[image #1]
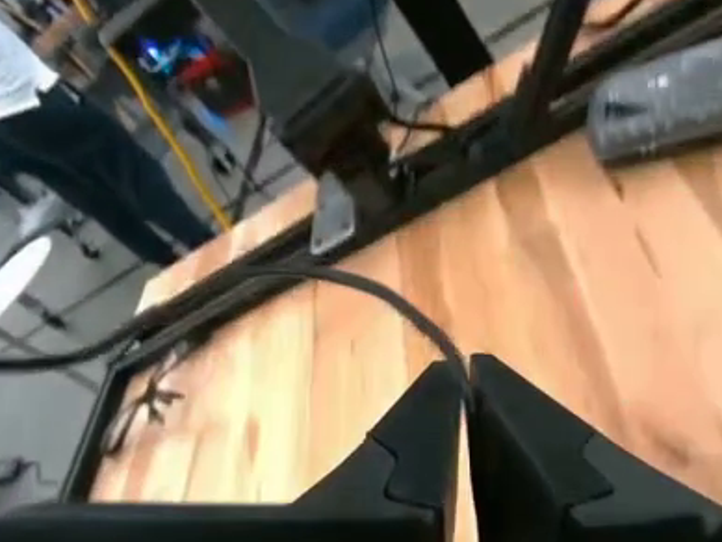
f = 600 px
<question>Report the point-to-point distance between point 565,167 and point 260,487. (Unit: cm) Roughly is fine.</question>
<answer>33</answer>
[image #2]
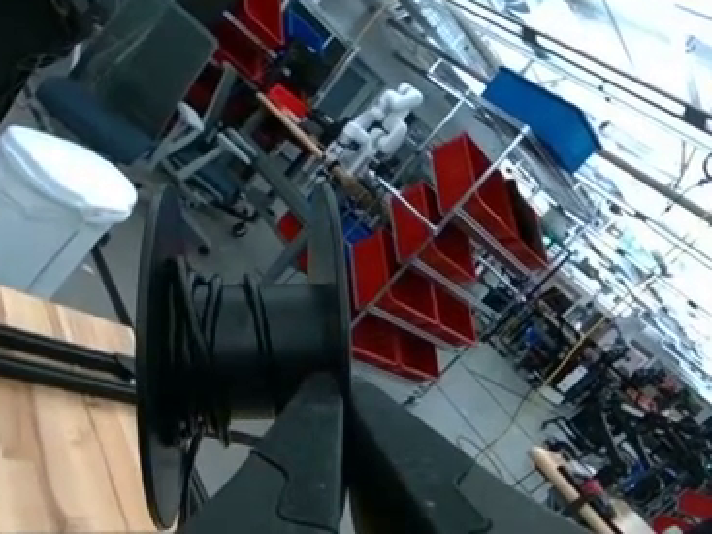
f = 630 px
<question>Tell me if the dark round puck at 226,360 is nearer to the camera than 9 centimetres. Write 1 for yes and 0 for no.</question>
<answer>0</answer>
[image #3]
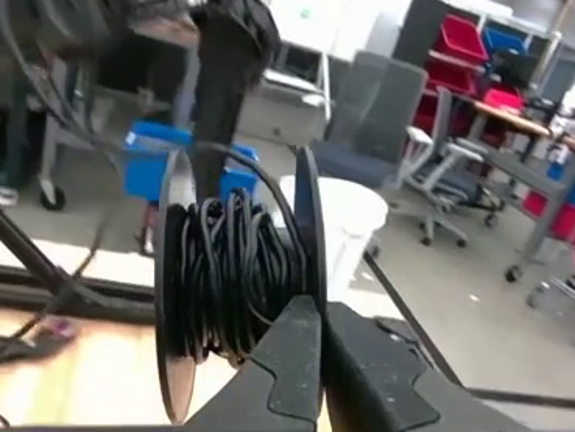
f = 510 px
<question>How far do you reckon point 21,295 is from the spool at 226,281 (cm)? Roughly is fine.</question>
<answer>60</answer>
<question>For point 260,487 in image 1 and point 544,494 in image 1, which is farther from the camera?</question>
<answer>point 260,487 in image 1</answer>
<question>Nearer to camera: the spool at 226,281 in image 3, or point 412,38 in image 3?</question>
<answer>spool at 226,281 in image 3</answer>
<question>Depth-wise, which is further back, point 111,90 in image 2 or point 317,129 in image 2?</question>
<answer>point 317,129 in image 2</answer>
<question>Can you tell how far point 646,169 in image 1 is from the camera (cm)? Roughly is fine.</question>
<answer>40</answer>
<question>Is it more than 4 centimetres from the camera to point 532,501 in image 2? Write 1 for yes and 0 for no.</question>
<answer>1</answer>
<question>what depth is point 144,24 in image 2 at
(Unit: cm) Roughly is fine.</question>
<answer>289</answer>
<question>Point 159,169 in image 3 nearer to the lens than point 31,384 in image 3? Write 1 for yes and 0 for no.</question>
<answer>0</answer>
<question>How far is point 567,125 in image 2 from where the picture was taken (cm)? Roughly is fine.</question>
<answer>316</answer>
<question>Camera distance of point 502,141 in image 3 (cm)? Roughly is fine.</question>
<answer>394</answer>
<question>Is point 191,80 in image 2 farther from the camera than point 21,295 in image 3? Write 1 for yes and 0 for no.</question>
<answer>1</answer>
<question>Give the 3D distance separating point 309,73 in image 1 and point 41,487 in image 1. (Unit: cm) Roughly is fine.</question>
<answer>232</answer>
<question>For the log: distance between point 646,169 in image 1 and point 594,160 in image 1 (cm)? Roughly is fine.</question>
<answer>5</answer>
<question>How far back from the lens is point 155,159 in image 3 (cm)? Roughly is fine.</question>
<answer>198</answer>
